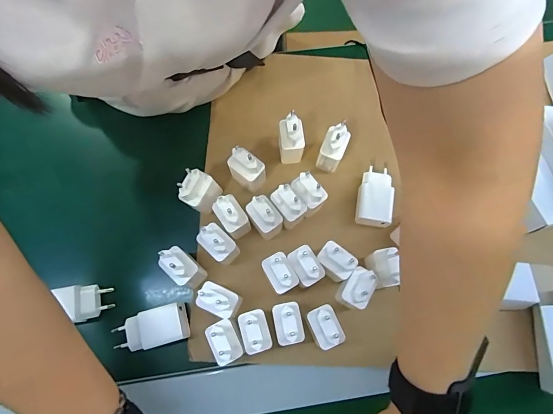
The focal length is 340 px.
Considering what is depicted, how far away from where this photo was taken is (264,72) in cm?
48.3

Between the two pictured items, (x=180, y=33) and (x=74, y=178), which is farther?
(x=74, y=178)

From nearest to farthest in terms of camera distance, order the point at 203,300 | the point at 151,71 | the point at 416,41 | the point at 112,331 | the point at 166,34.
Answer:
the point at 416,41 < the point at 166,34 < the point at 151,71 < the point at 203,300 < the point at 112,331

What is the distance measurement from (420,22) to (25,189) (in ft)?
1.353

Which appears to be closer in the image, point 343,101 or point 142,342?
point 142,342

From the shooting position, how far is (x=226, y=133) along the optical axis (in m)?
0.453

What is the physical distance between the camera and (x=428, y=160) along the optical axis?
0.211m

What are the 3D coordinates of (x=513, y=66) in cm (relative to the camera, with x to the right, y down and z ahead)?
(11.7, -7.0, 17.0)

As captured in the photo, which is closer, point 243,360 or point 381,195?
point 243,360

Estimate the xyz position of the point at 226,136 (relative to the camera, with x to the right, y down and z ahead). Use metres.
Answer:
(-0.066, -0.093, 0.453)

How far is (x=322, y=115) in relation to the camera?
46.1 centimetres

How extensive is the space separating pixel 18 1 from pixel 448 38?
207mm

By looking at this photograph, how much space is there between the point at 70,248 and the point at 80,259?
0.056 ft

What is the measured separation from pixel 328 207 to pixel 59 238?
31.5 centimetres

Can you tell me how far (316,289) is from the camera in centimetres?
40.0

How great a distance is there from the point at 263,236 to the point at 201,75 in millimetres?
197

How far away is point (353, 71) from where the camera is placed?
18.85 inches

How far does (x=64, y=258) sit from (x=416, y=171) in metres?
0.372

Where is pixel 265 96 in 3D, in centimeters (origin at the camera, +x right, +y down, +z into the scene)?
(-1.4, -14.8, 46.1)

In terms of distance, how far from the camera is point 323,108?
46.5 centimetres

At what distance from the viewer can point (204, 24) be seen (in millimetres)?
210

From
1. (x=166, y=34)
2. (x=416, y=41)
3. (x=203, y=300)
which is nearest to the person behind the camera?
(x=416, y=41)

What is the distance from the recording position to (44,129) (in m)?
0.399
